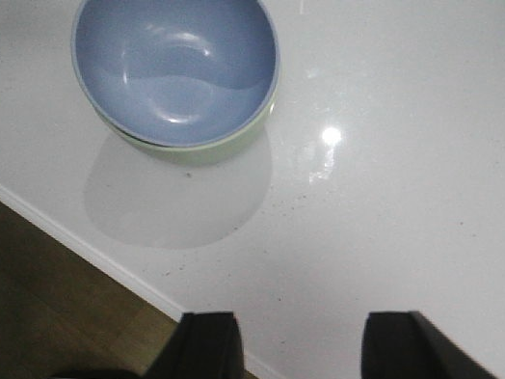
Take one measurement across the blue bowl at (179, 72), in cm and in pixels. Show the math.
True size ≈ 13.1 cm
Edge pixels: (76, 74), (277, 74)
Apparent size = 277 - 76 = 201 px
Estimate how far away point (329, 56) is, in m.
0.412
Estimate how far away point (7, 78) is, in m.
0.394
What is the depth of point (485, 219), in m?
0.357
